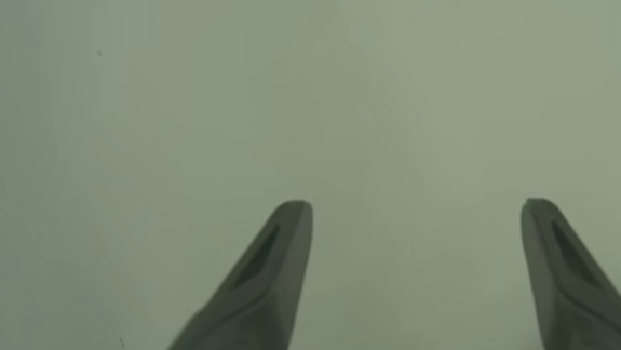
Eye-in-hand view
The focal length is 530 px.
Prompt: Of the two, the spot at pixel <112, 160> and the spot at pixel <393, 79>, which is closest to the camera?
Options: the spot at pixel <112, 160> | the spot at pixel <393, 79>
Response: the spot at pixel <393, 79>

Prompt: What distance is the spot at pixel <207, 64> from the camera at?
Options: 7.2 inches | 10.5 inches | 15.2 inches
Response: 15.2 inches

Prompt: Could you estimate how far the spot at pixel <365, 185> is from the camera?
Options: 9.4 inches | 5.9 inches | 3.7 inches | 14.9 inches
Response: 14.9 inches

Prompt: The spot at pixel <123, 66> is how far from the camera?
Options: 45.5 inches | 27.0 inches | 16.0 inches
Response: 16.0 inches

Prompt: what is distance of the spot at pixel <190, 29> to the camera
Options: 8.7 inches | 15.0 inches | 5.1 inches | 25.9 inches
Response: 15.0 inches

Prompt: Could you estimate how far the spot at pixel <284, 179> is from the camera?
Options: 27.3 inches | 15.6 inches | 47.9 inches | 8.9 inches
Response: 15.6 inches

